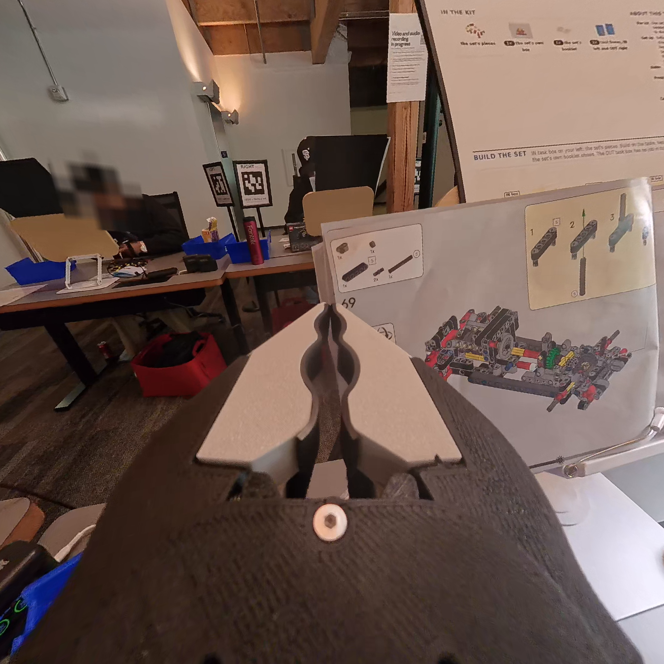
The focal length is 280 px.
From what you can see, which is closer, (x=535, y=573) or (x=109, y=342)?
(x=535, y=573)

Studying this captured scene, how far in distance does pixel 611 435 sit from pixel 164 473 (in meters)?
0.290

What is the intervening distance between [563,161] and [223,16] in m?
6.478

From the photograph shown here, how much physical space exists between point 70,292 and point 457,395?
1.793m

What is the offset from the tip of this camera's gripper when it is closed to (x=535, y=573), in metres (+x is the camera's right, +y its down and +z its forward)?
(0.033, 0.053, -0.108)

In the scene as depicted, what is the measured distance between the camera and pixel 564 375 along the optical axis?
7.87 inches

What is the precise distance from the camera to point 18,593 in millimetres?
268

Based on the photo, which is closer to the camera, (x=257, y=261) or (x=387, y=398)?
(x=387, y=398)

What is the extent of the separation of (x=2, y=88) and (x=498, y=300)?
5.217 metres

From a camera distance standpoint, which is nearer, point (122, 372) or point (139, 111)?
point (122, 372)

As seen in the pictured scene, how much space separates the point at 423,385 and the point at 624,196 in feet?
0.700

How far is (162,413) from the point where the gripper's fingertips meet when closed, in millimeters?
1758

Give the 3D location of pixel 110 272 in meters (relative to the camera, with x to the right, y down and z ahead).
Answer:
(-1.211, -0.325, 1.525)

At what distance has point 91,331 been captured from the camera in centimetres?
258.7

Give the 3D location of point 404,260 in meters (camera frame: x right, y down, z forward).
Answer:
(0.043, -0.043, 0.168)

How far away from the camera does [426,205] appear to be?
115.4cm

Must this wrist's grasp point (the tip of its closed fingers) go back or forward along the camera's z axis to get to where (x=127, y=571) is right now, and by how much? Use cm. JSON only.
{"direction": "back", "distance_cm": 10.8}

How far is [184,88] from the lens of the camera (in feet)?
10.690

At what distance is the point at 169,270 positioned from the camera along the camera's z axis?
1.447 metres

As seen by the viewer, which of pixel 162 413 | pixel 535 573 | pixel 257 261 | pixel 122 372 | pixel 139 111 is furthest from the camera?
pixel 139 111

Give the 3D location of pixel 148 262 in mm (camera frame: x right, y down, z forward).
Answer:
(-1121, -426, 1702)

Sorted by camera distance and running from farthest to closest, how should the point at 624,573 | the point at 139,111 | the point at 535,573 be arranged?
the point at 139,111 → the point at 624,573 → the point at 535,573

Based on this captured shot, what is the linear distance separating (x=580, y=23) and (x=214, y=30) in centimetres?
726.1

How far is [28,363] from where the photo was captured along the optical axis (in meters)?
2.173

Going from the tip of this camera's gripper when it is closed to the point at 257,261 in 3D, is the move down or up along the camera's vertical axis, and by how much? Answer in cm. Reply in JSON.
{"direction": "up", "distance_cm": 33.4}

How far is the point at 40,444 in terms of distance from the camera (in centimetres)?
143.4

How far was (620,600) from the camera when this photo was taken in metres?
0.259
